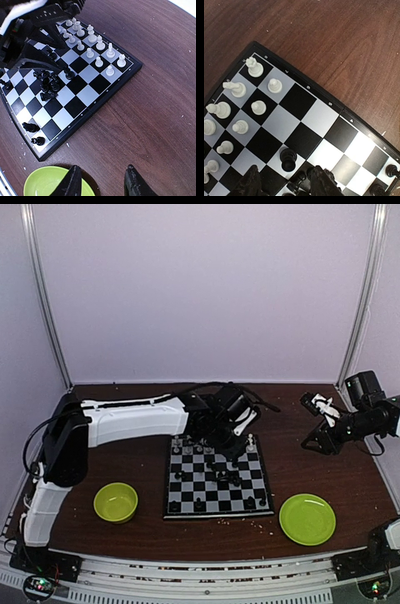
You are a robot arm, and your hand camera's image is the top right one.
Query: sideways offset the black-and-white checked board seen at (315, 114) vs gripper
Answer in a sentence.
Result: The left/right gap between the gripper fingers and the black-and-white checked board seen at (315, 114) measures 3.3cm to the right.
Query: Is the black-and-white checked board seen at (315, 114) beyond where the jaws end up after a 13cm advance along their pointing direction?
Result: nope
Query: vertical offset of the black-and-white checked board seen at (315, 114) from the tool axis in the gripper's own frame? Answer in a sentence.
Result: In the wrist camera image, the vertical offset of the black-and-white checked board seen at (315, 114) from the gripper's pointing line is 0.3cm up.
